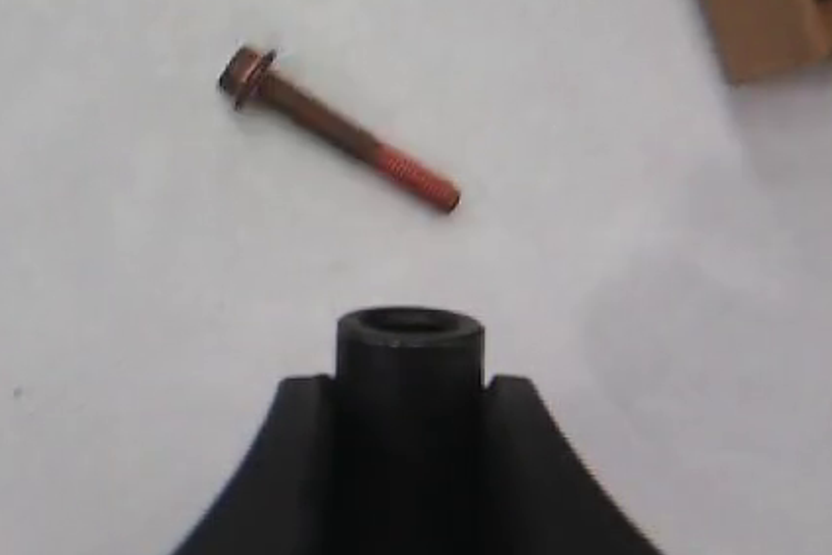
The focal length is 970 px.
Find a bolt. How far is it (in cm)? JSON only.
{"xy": [338, 132], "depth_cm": 27.1}
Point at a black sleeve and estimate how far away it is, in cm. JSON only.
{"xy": [409, 483], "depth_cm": 10.4}
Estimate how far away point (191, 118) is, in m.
0.28
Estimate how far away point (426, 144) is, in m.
0.28
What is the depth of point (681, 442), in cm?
28.4
